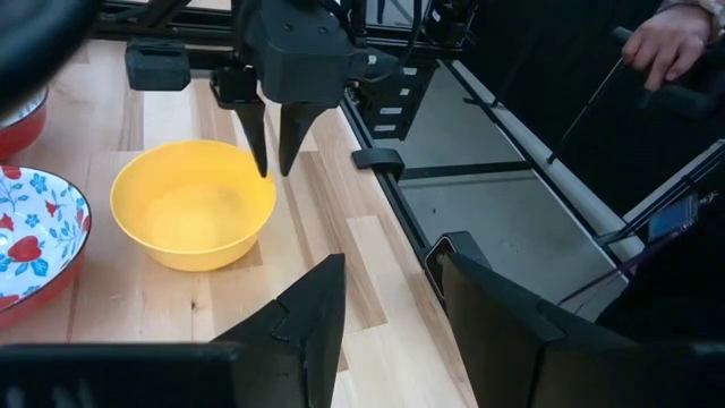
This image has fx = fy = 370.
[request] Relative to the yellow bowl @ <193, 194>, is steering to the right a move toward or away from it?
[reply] away from
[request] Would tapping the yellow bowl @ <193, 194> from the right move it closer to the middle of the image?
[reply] no
